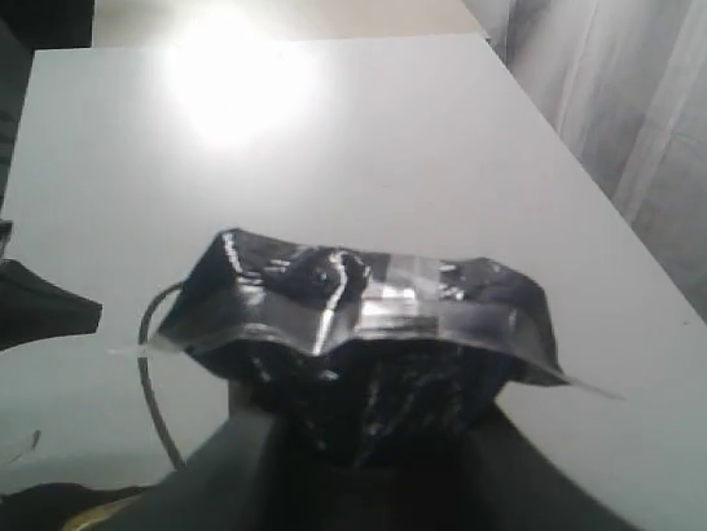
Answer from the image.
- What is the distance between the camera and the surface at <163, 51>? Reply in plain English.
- Maybe 112.6 cm.
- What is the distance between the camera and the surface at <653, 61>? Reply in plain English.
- Maybe 89.9 cm.
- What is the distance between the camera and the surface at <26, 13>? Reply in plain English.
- Maybe 146.6 cm.
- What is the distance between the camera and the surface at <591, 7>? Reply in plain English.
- Maybe 104.2 cm.
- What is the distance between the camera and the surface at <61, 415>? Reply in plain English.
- Maybe 61.7 cm.
